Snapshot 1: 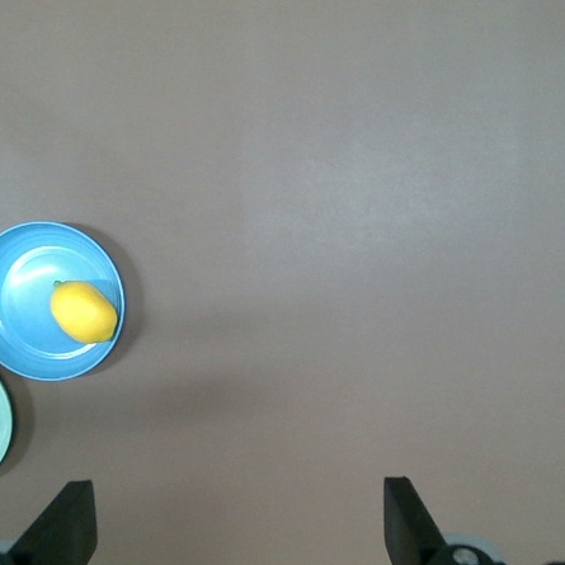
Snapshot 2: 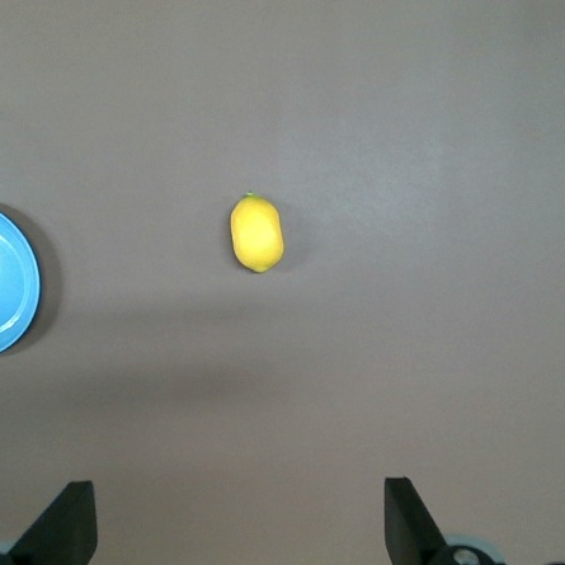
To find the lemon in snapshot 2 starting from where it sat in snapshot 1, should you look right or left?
Right

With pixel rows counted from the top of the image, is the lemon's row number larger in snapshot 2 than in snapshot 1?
No

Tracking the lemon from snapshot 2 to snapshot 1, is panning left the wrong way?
No

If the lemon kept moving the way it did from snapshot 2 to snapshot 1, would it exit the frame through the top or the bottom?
The bottom

